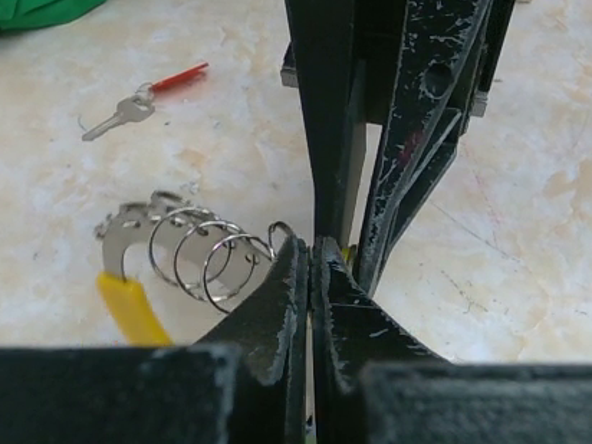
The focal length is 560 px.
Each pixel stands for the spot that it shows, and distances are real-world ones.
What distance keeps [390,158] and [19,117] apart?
0.316 meters

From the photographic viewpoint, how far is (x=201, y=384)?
1.38 inches

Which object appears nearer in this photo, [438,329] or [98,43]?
[438,329]

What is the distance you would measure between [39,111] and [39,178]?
0.216ft

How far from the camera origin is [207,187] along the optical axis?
0.348 meters

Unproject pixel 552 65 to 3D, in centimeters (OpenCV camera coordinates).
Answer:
(20.4, -12.4, 43.1)

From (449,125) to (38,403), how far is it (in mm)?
164

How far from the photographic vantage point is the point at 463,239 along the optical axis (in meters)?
0.328

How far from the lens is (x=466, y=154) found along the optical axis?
0.370 m

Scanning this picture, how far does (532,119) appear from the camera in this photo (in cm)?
39.2

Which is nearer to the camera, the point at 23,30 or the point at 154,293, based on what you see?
the point at 154,293

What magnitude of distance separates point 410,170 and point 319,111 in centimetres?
3.1

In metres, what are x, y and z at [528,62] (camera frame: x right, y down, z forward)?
(0.185, -0.127, 0.434)

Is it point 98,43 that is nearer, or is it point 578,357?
point 578,357

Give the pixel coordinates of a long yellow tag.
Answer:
[130, 309]

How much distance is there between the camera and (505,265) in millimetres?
318

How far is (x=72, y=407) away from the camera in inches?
1.35

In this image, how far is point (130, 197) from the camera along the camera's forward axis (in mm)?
342

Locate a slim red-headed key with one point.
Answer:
[145,99]
